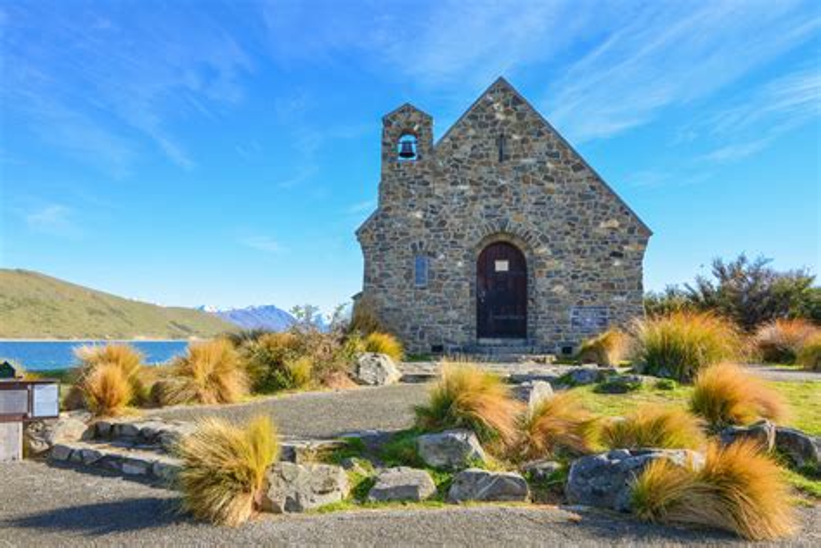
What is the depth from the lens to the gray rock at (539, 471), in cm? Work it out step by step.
Edges: (520, 468), (563, 468)
Actual size across the line of sight ≈ 39.1 cm
Apparent size = 563 - 520 = 43 px
Focal length ≈ 590 px
Depth = focal length * actual size / apparent size = 590 * 39.1 / 43 = 536.5 cm
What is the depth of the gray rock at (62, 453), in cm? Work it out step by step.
Edges: (50, 450), (74, 450)
Actual size across the line of sight ≈ 28.1 cm
Apparent size = 74 - 50 = 24 px
Depth = focal length * actual size / apparent size = 590 * 28.1 / 24 = 690.8 cm
